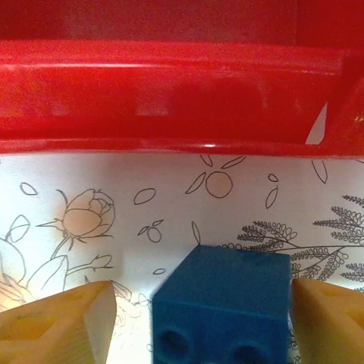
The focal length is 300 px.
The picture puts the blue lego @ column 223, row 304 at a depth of 70 millimetres.
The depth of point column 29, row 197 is 104 millimetres.
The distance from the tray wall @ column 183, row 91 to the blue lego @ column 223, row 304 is 49 millimetres.
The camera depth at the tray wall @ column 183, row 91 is 57 millimetres.
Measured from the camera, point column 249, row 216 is 102 millimetres away.
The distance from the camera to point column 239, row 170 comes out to 100 millimetres.
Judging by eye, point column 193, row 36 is 93 millimetres from the camera.
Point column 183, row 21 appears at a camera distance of 92 millimetres.
